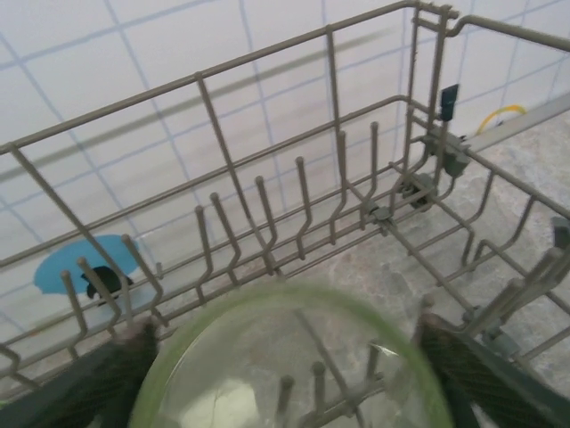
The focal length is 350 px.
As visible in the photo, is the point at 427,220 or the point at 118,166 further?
the point at 427,220

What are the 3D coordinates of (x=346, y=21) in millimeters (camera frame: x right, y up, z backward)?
(41, 126, -225)

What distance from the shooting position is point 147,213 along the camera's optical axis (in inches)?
11.70

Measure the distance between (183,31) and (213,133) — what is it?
76mm

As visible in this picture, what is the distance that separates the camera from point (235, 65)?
0.219 meters

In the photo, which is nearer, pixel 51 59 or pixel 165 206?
pixel 51 59

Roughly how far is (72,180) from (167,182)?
0.226ft

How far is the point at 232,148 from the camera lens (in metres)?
0.295

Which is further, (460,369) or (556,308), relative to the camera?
(556,308)

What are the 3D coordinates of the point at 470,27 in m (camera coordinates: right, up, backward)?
(0.172, 0.173, -0.317)

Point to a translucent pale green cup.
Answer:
(294,358)

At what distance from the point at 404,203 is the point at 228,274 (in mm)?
149

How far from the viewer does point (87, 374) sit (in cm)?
6.9

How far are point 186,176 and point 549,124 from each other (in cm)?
38.0

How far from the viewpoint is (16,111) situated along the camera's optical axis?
218mm

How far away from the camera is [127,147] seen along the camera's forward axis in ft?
0.852

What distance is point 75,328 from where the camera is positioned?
0.308m

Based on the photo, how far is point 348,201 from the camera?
319 mm
